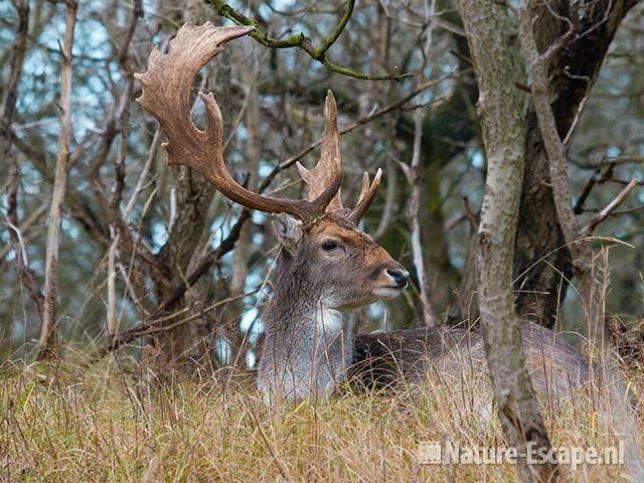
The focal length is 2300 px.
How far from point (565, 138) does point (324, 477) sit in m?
7.36

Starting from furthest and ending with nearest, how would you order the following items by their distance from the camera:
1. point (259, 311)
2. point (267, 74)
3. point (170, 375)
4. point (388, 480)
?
point (267, 74)
point (259, 311)
point (170, 375)
point (388, 480)

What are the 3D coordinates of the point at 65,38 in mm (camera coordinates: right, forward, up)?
(-1840, 16516, 1457)

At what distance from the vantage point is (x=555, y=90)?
16.4m

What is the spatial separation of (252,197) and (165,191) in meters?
9.30

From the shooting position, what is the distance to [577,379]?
12.5 meters

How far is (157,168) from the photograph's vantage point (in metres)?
23.3

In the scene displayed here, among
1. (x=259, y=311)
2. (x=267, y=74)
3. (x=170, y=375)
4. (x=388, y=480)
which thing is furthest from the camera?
(x=267, y=74)

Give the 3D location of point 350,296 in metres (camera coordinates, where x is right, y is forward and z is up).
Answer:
(0.17, 13.82, -0.33)

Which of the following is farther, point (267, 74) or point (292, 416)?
point (267, 74)

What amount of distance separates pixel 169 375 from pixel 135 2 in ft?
12.6

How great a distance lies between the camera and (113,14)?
24719 mm

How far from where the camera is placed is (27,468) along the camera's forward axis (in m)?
9.97

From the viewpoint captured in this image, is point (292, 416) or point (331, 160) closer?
point (292, 416)

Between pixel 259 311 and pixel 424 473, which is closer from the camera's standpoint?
pixel 424 473

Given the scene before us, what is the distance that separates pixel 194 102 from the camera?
17484 millimetres

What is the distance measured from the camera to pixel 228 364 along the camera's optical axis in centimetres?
1255

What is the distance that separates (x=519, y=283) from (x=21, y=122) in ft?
39.3

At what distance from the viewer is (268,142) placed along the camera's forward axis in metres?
27.6

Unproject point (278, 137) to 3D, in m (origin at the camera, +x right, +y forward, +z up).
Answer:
(-0.52, 27.14, 1.23)

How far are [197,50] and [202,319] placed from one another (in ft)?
12.0

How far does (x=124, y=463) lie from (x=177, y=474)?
0.44 m

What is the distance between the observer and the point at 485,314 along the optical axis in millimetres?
8812
